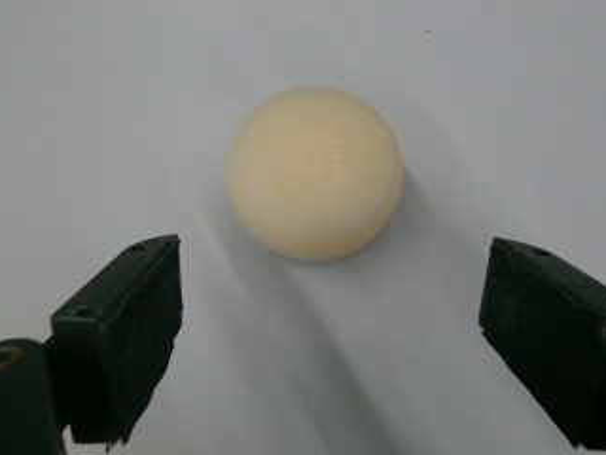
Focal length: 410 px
Operator: how much deeper in the frame is pixel [421, 196] than the round cream soap at pixel [317, 171]
In millimetres, please. Answer in JSON.
Robot: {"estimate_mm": 35}
Operator: Of pixel [603, 194] and pixel [279, 114], which has the smaller depth? Answer in JSON.
Robot: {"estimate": "pixel [279, 114]"}
Operator: Depth to pixel [336, 78], please. In millimetres, please. Answer in JSON.
Robot: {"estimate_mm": 198}
Operator: From this vantage point, how far off is pixel [349, 399], in millimetres? Answer in JSON.
Robot: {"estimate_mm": 153}
Operator: Please compute the straight-line distance between pixel [461, 313] and the round cream soap at pixel [317, 171]. In millimetres, please. Answer in JSON.
Robot: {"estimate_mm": 82}
